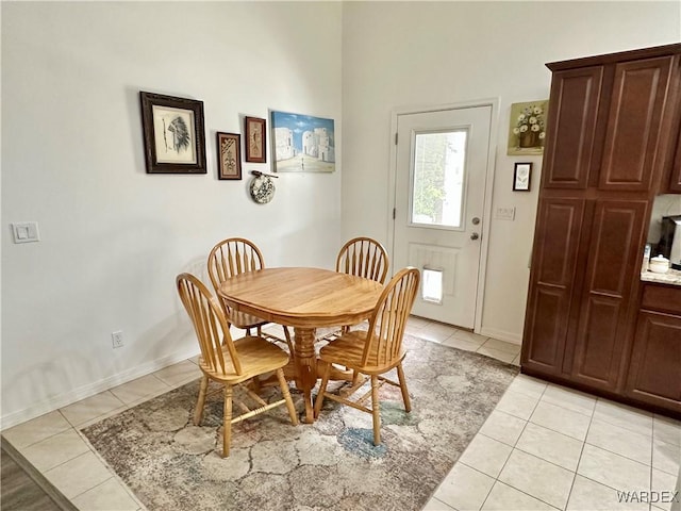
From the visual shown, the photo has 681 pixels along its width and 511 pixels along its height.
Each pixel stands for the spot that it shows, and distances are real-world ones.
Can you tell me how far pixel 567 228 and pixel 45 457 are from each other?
10.5 ft

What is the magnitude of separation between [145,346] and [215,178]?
1343mm

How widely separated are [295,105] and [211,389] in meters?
2.53

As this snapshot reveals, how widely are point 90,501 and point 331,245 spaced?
2.96 m

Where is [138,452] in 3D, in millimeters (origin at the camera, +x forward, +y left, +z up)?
(1933, 1032, -1011)

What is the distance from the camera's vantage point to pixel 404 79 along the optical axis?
3.52m

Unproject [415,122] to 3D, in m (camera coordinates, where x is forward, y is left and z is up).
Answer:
(3.50, -0.70, 1.23)

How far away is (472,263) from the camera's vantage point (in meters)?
3.38

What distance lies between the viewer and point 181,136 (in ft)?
8.75

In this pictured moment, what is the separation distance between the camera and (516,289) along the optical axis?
3.17 m

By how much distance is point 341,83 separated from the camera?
395 centimetres

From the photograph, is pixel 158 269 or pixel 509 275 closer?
pixel 158 269

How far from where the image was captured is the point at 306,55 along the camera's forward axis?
354cm

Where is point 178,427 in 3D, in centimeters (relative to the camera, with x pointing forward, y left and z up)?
(213, 92, -97)

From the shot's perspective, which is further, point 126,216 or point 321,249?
point 321,249

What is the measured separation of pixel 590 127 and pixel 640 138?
0.26m

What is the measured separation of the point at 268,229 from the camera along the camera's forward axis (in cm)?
344

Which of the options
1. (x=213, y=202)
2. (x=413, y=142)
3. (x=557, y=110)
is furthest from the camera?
(x=413, y=142)

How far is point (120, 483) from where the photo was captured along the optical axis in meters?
1.74

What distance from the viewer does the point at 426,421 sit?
221 centimetres

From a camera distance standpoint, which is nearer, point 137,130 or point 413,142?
point 137,130

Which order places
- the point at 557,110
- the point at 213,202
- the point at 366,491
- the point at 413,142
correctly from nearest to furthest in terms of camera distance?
1. the point at 366,491
2. the point at 557,110
3. the point at 213,202
4. the point at 413,142

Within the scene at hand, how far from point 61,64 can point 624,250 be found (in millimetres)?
3395
